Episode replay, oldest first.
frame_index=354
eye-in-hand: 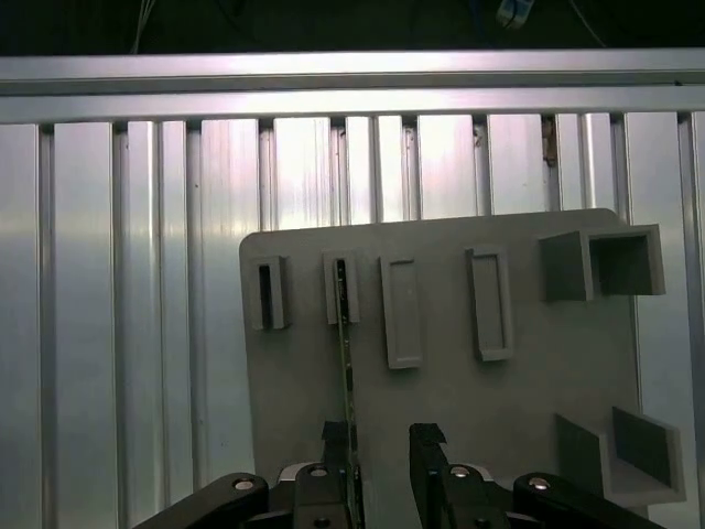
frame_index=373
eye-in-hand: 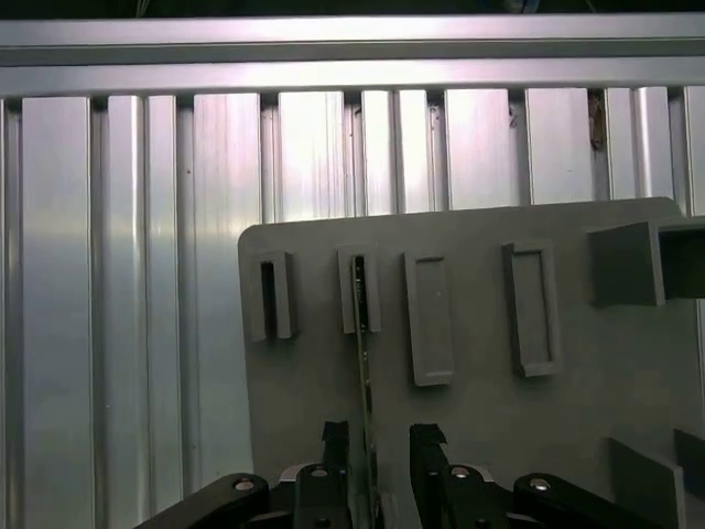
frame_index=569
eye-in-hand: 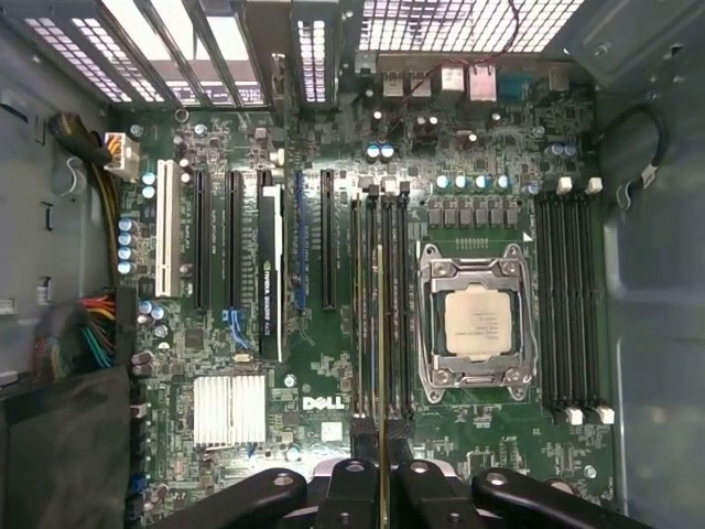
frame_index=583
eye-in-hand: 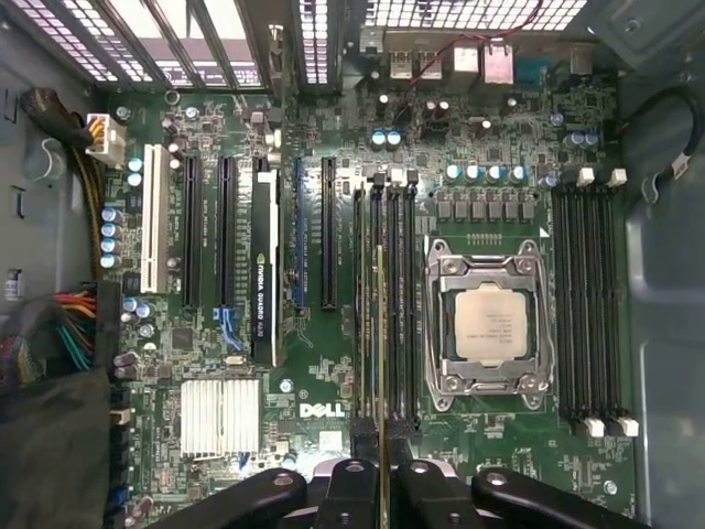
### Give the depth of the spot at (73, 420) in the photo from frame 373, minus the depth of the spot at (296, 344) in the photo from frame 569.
-8.6 centimeters.

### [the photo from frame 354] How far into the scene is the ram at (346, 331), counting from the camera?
Approx. 22.4 centimeters.

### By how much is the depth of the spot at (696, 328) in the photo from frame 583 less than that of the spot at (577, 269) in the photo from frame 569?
6.7 centimeters.

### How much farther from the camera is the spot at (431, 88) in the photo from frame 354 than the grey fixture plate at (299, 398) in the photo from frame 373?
5.2 centimeters.

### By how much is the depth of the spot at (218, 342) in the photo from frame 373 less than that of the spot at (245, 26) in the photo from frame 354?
85.2 centimeters.

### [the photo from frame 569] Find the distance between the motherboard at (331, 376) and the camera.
Approx. 28.2 centimeters.

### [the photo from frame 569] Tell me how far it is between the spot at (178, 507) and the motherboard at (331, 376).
Approx. 12.6 centimeters.

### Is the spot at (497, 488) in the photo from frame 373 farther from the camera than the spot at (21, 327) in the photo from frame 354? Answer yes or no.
No.

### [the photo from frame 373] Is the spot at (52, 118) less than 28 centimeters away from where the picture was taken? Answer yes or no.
Yes.

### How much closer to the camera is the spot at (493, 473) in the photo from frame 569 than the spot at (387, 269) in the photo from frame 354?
11.0 centimeters.

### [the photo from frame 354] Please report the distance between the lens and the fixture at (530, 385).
Approx. 23.0 centimeters.

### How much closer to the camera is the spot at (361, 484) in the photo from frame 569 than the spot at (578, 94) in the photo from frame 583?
17.3 centimeters.

